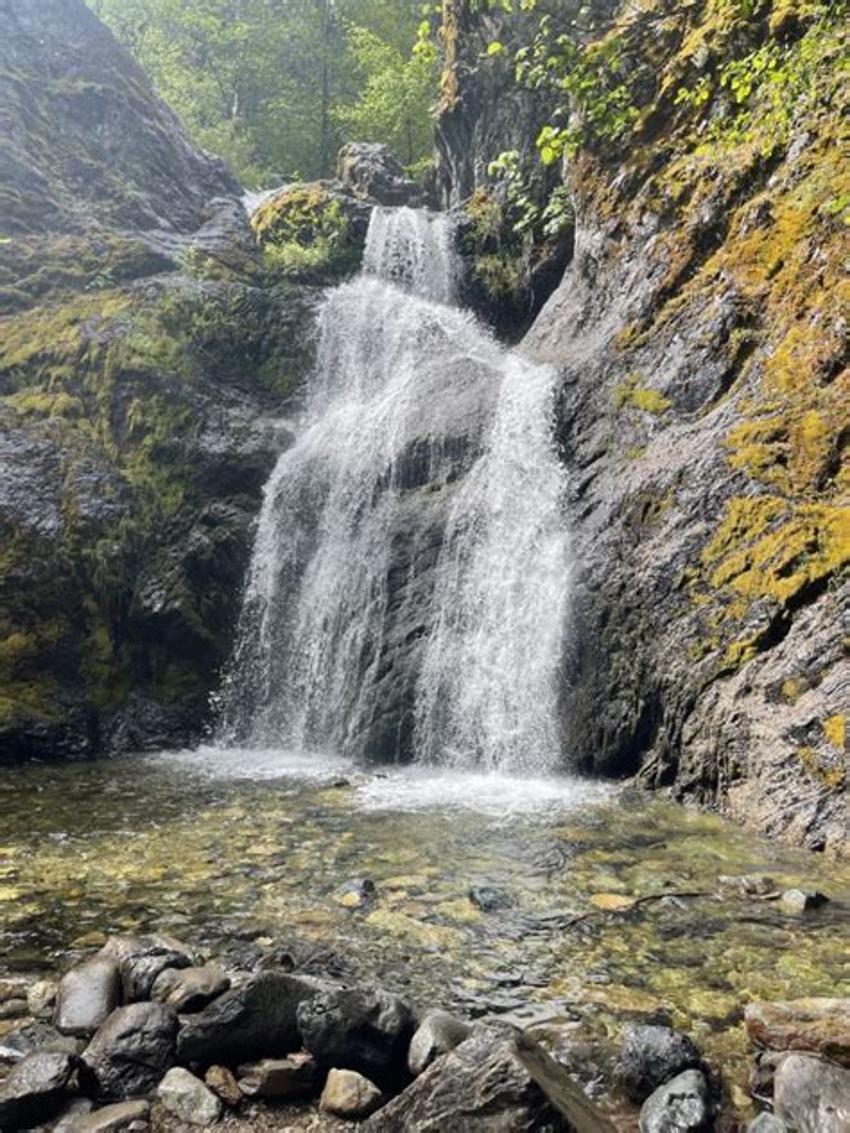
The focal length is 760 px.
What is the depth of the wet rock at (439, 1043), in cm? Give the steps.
Edge pixels: (408, 1069), (469, 1024)
True size ≈ 31.4 cm
Size in pixels = √((469 − 408)² + (1069 − 1024)²) = 76 px
Distance from the camera = focal length × true size ÷ size in pixels = 760 × 31.4 ÷ 76 = 314.0 cm
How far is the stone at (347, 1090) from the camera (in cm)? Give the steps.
Edge pixels: (324, 1084), (382, 1104)
True size ≈ 23.9 cm
Size in pixels = √((382 − 324)² + (1104 − 1084)²) = 61 px
Distance from the camera = focal length × true size ÷ size in pixels = 760 × 23.9 ÷ 61 = 297.8 cm
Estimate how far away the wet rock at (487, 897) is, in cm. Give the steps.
Edge pixels: (468, 899), (511, 899)
True size ≈ 28.1 cm
Size in pixels = 511 − 468 = 43 px
Distance from the camera = focal length × true size ÷ size in pixels = 760 × 28.1 ÷ 43 = 496.7 cm
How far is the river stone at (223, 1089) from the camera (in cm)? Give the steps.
Edge pixels: (208, 1068), (241, 1103)
True size ≈ 19.4 cm
Size in pixels = √((241 − 208)² + (1103 − 1068)²) = 48 px
Distance from the camera = focal length × true size ÷ size in pixels = 760 × 19.4 ÷ 48 = 307.2 cm
